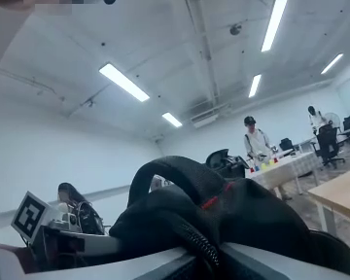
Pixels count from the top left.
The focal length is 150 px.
Prompt: Which one's further back, the spot at (199, 80) or the spot at (121, 78)?
Response: the spot at (199, 80)

Prompt: The spot at (231, 95) vs the spot at (113, 62), which is nearer the lens?
Response: the spot at (113, 62)

Prompt: The spot at (198, 59) closer than 5.6 m to the lens? (Y/N)
Response: Y

Prompt: How far does the camera sit from the spot at (187, 107)? A rough figure will do.
Response: 5.2 m

Prompt: the depth at the spot at (85, 159)? A rough figure will do.
Response: 3.0 m

